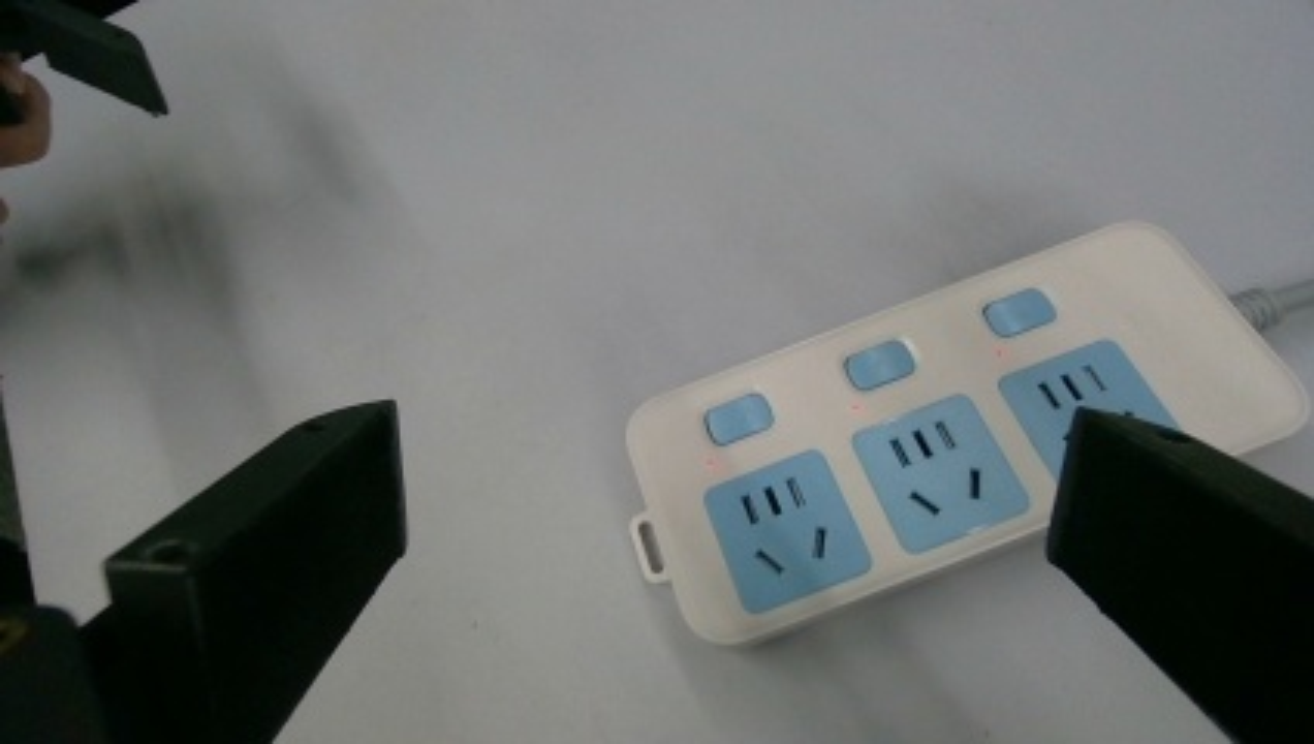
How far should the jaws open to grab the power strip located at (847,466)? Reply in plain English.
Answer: Width-wise, the power strip located at (847,466) comes in at 7 centimeters.
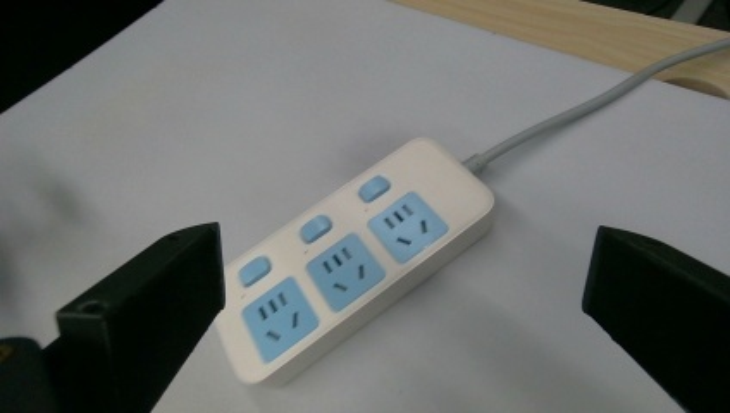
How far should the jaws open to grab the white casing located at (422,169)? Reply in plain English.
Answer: Width-wise, the white casing located at (422,169) comes in at 7 centimeters.
